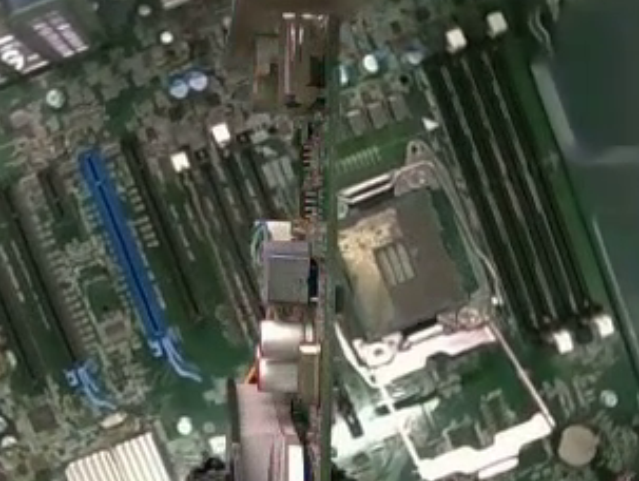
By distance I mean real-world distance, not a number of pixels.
The straight-line distance between the spot at (578,131) and the spot at (262,199) is 145 millimeters.
The distance between the lens and the spot at (247,171) is 385 millimeters.
Along the camera's viewing axis, the spot at (488,22) is 382 millimeters out.
The real-world distance between the spot at (209,366) and the spot at (488,22) is approximately 202 millimeters.
The camera sees the spot at (391,340) at a depth of 397 millimeters.
distance from the spot at (477,174) to the spot at (247,171) is roughly 108 millimeters
The distance between the camera and the spot at (209,366) comes out to 389 millimeters.
